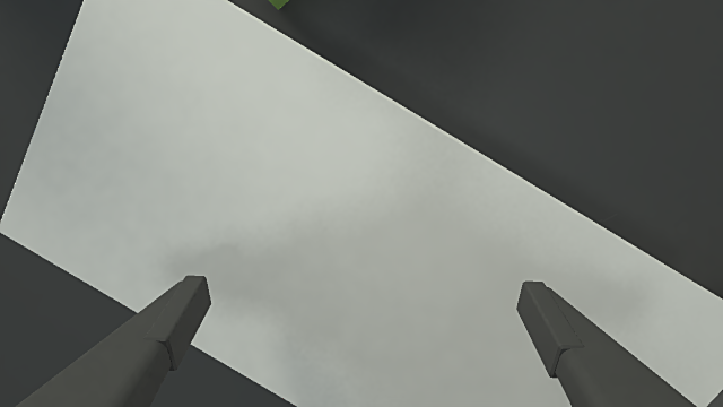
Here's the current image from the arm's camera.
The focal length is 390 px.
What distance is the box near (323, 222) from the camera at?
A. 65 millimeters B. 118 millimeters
B
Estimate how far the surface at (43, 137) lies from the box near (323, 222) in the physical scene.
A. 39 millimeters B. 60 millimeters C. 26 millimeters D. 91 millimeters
D
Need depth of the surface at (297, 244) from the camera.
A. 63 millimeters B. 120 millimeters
B
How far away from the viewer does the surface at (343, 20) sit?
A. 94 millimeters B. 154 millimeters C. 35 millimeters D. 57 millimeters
B
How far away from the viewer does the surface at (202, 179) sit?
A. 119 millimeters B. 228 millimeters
A
